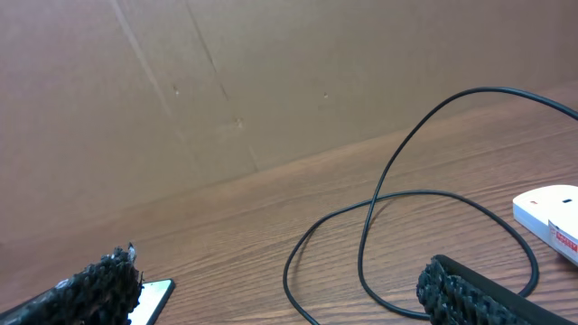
Which way, left or right in the image, would the phone @ 157,290 be shoved if the white adapter @ 545,206 were pushed straight into it?
=> Left.
Would a block dropped immediately to the image-right of the white adapter @ 545,206 crowd the space between the white adapter @ 545,206 and the phone @ 157,290?
=> No.
In a top-to-bottom list of what's in the photo, would the phone @ 157,290 be placed after the white adapter @ 545,206?
=> Yes.
